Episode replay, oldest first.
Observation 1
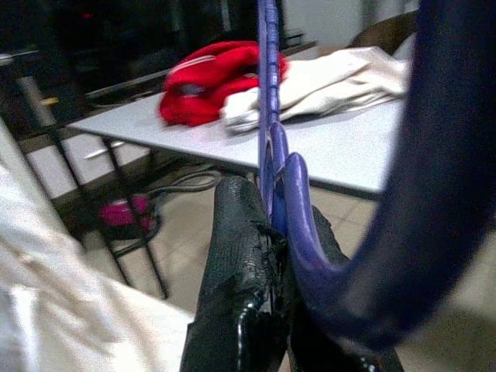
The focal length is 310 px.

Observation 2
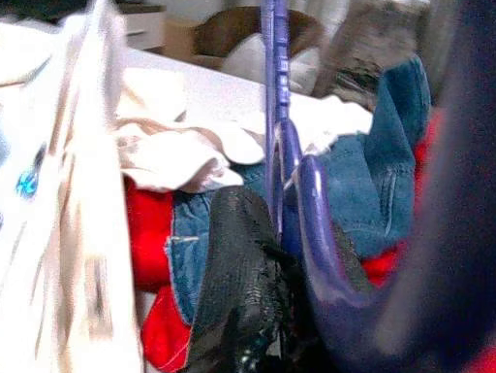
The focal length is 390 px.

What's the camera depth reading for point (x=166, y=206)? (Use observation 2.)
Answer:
Its depth is about 29.5 centimetres.
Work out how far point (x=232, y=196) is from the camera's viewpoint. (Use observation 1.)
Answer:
Roughly 8.0 centimetres.
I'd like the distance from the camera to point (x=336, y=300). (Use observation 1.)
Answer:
Depth: 6.4 centimetres.
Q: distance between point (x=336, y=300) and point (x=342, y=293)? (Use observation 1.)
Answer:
Around 0.2 centimetres.
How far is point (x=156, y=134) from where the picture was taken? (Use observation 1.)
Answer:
About 60.6 centimetres.
